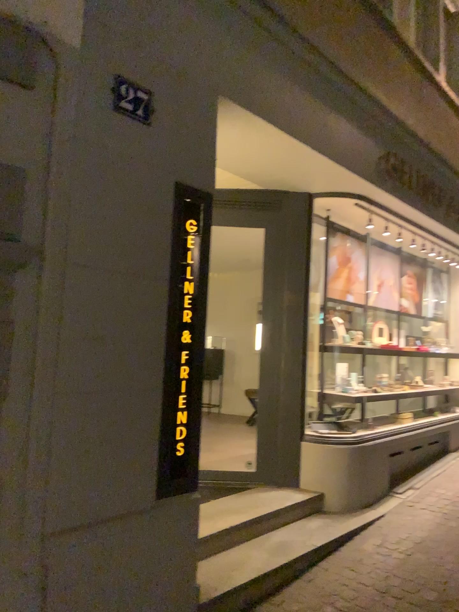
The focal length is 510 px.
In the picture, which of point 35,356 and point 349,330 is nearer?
point 35,356

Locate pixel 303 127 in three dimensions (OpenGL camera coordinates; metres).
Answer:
(0.48, 1.11, -3.29)

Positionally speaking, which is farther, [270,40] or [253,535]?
[253,535]

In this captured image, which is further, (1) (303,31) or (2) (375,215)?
(2) (375,215)

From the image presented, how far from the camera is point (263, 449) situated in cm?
399

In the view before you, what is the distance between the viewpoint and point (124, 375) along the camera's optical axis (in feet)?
7.05

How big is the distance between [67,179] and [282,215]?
2458 mm

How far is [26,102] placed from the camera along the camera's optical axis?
1846mm

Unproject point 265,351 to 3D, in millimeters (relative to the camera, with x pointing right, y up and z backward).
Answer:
(292, -413, -4047)

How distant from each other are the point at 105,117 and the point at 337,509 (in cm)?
320

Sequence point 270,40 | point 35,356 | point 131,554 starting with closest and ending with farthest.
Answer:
1. point 35,356
2. point 131,554
3. point 270,40

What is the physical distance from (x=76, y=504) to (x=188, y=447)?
0.66 meters

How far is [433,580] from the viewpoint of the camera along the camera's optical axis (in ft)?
9.50

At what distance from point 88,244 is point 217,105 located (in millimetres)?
1126

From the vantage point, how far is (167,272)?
7.67 feet

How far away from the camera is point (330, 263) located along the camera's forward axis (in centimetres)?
472

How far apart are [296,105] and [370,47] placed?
1.36 metres

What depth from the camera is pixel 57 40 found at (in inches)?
75.7

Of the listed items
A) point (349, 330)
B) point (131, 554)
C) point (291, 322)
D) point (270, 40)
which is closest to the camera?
point (131, 554)

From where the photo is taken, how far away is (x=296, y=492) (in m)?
3.87

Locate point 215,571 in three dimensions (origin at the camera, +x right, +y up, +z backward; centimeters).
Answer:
(-7, -144, -270)

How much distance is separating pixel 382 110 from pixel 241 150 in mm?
1621

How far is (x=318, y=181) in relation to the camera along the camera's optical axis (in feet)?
12.6
